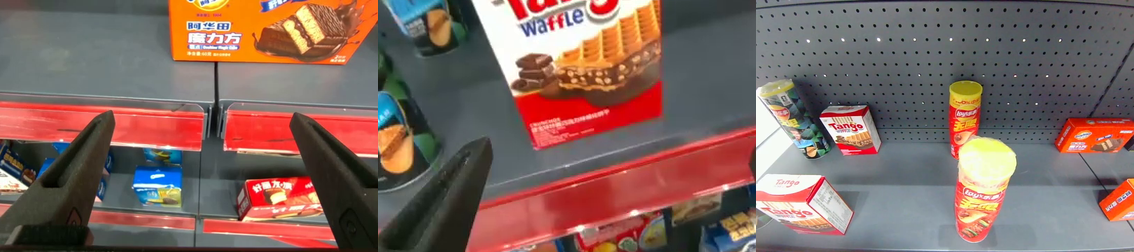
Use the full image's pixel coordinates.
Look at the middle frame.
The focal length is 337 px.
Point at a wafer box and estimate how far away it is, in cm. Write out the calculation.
Position in the image: (589, 59)
Edge pixels: (500, 65), (661, 65)
Span in pixels = 661 - 500 = 161 px
Actual span: about 9.8 cm
Depth = focal length * actual span / span in pixels = 337 * 9.8 / 161 = 20.5 cm
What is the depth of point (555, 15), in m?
0.174
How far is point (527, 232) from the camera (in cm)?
23.7
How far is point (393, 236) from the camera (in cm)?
8.2
